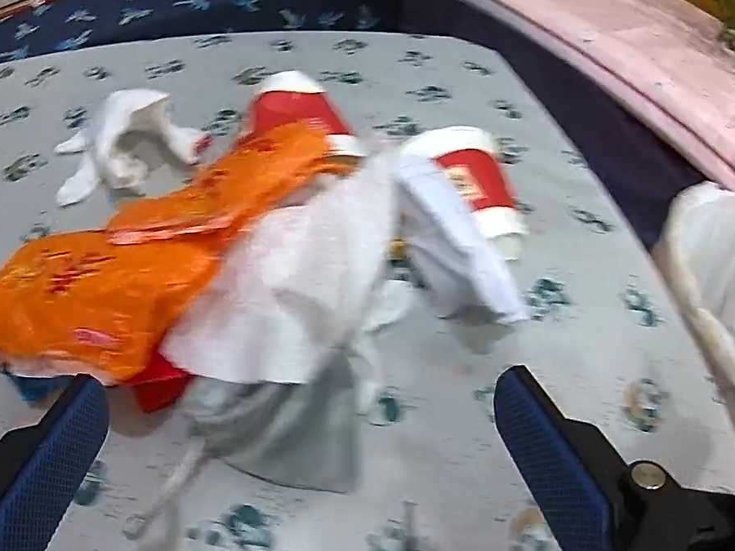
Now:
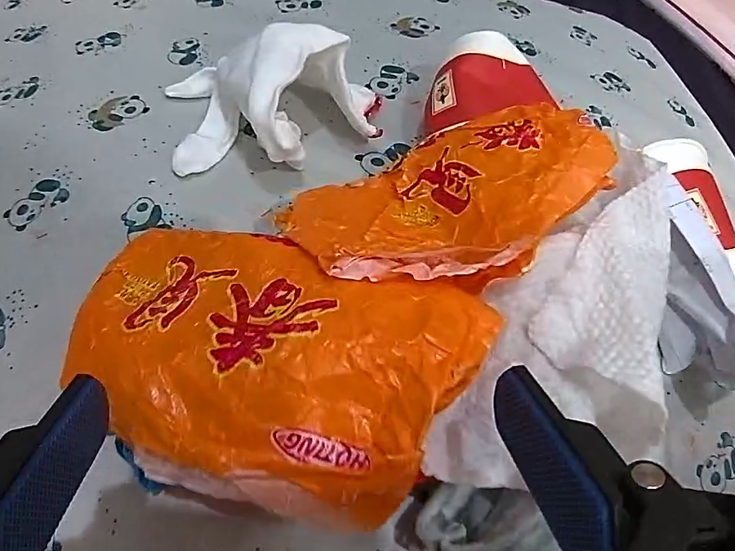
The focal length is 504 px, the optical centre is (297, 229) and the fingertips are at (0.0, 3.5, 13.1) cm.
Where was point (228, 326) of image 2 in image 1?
[57, 278]
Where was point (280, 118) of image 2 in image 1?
[116, 158]
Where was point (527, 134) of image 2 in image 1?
[274, 142]
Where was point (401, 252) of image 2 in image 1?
[155, 225]
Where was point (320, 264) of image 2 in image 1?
[109, 238]
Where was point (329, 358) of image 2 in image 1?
[100, 285]
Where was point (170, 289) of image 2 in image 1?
[34, 266]
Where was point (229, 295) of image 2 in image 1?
[63, 263]
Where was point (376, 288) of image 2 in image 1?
[138, 246]
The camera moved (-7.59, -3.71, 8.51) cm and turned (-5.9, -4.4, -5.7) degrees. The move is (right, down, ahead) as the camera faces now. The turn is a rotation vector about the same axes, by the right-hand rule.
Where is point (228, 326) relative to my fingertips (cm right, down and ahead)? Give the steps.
Same point in image 1: (57, 278)
Lens distortion: too large to triangulate
Depth ≈ 13.7 cm
Right of the camera = (x - centre x) · depth / focal length = (228 - 297) · 13.7 / 504 = -1.9 cm
Down from the camera = (y - centre y) · depth / focal length = (326 - 229) · 13.7 / 504 = 2.6 cm
From the fingertips = (right, down, depth) - fingertips = (-1.9, 2.6, 13.7) - (0.0, 3.5, 13.1) = (-1.9, -0.9, 0.6) cm
Between the fingers? maybe
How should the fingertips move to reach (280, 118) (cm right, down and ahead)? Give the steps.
Same point in image 1: (116, 158)
Lens distortion: too large to triangulate
Depth ≈ 21.8 cm
Right of the camera = (x - centre x) · depth / focal length = (280 - 297) · 21.8 / 504 = -0.7 cm
Down from the camera = (y - centre y) · depth / focal length = (118 - 229) · 21.8 / 504 = -4.8 cm
From the fingertips = (right, down, depth) - fingertips = (-0.7, -4.8, 21.8) - (0.0, 3.5, 13.1) = (-0.7, -8.3, 8.7) cm
Between the fingers? no
